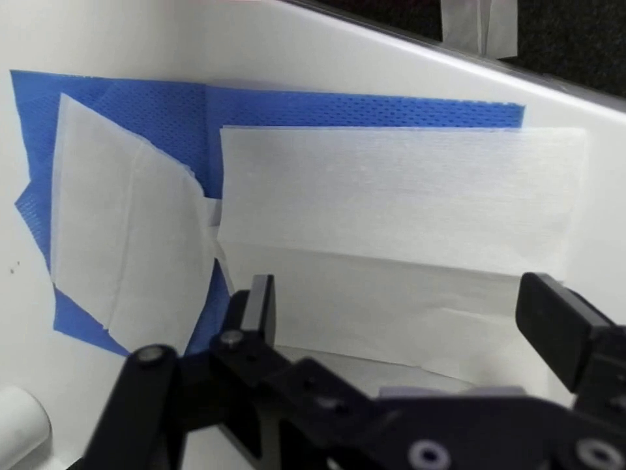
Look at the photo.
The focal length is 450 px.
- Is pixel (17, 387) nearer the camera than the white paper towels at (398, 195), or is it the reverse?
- The nearer one is the white paper towels at (398, 195).
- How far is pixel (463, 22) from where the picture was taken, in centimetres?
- 99.9 centimetres from the camera.
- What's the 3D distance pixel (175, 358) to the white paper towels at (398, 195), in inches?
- It's about 7.0 inches.
